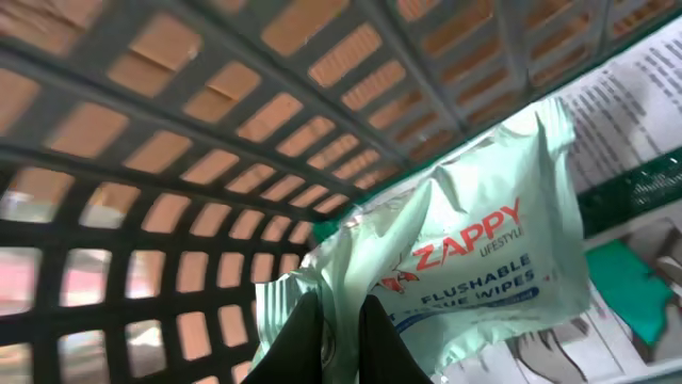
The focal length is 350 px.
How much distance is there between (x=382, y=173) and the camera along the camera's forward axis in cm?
20.0

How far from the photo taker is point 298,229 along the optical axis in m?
0.23

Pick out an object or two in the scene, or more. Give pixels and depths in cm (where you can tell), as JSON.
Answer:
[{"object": "wipes pack", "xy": [469, 256]}, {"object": "basket", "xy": [191, 96], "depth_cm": 10.8}]

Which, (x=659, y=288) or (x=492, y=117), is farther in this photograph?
(x=492, y=117)

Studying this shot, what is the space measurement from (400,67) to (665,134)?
117 millimetres

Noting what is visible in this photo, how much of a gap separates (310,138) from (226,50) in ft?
0.19

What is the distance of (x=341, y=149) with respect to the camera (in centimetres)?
16.4

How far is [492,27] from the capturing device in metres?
0.12

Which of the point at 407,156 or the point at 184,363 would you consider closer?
the point at 184,363

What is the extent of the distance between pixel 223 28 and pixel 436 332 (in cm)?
11.5

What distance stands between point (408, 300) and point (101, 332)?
123 millimetres

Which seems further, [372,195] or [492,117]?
[372,195]

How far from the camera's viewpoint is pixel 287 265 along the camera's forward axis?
0.23 metres

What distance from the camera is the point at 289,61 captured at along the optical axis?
0.353 ft

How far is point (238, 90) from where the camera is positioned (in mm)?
112

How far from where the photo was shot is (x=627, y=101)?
0.489 feet

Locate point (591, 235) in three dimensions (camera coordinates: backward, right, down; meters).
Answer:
(-0.152, 0.110, 0.019)

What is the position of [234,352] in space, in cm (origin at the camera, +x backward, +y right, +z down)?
(-17.7, -5.6, 8.2)
